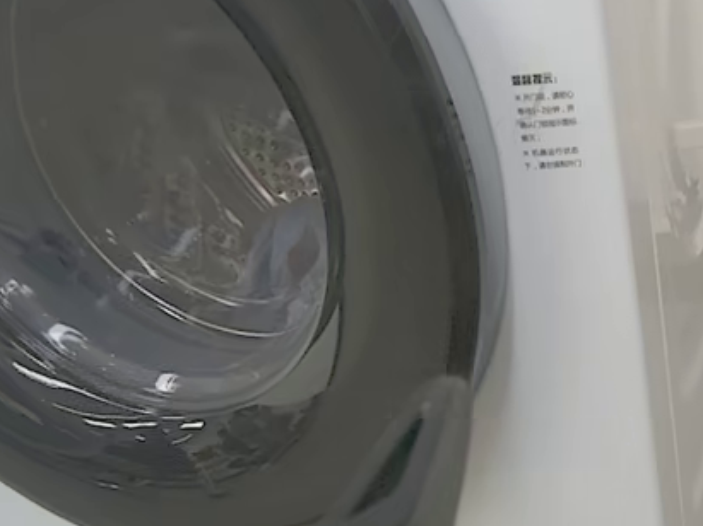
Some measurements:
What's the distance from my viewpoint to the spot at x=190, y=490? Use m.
about 0.560 metres
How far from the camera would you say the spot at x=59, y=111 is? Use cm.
about 57.5 centimetres
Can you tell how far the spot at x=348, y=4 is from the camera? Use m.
about 0.364 metres
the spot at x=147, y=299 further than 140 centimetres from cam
no
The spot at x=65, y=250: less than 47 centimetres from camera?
no
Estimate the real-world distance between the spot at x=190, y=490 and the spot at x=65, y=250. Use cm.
about 18.2 centimetres
